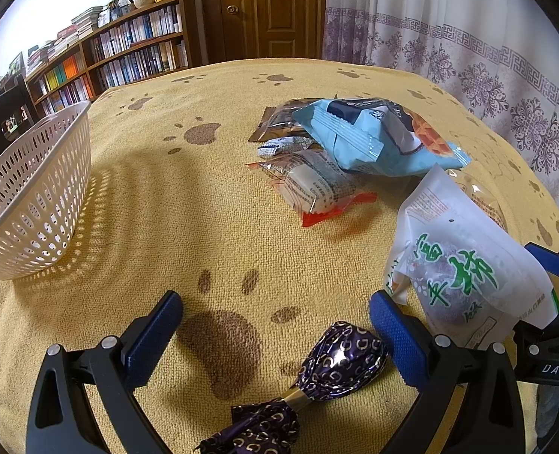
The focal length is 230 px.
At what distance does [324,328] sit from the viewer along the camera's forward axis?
0.104 metres

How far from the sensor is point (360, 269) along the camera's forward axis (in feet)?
0.405

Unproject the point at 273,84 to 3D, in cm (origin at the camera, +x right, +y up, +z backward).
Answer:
(-0.8, 20.9, -29.3)

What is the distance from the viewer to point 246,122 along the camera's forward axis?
21.8cm

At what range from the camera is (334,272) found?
122 millimetres

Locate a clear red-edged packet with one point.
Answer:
(314,181)

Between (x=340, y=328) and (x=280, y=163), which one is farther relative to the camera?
(x=280, y=163)

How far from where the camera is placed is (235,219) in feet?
0.470

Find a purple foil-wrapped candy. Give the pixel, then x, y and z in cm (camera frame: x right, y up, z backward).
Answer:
(336, 362), at (2.2, -5.0, -7.4)

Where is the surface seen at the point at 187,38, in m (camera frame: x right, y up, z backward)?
(-0.542, 1.123, -0.947)

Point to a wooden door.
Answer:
(272, 16)

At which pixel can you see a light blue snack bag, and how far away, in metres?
[374,136], 0.100 metres

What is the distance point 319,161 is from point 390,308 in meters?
0.095

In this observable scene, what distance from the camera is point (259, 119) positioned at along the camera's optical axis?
0.223 meters

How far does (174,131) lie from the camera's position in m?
0.210

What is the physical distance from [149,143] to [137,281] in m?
0.154

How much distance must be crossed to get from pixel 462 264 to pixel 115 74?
1921 mm

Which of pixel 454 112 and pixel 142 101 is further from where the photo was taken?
pixel 454 112

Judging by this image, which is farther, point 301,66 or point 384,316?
point 301,66

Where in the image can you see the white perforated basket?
(33, 192)

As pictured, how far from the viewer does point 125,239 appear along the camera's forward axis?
131 millimetres

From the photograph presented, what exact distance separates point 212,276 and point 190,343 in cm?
3.9
